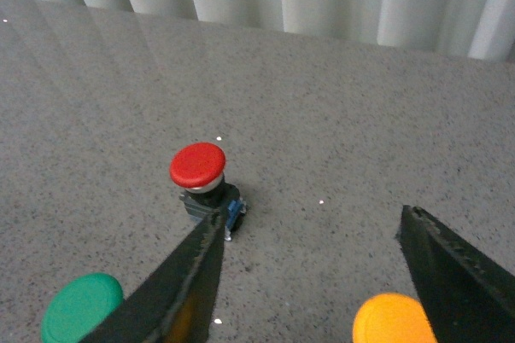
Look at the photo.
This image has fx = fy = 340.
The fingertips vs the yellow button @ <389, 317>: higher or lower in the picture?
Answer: higher
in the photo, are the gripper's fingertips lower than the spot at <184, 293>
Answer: no
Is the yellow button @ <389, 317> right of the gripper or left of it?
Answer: right
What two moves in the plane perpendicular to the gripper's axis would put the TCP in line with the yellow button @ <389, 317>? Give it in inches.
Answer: 1.7 right, 2.7 down
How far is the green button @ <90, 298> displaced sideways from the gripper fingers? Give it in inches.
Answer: 3.5 left
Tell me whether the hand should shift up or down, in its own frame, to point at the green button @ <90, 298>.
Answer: down
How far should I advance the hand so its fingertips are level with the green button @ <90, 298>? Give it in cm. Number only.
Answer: 1.7
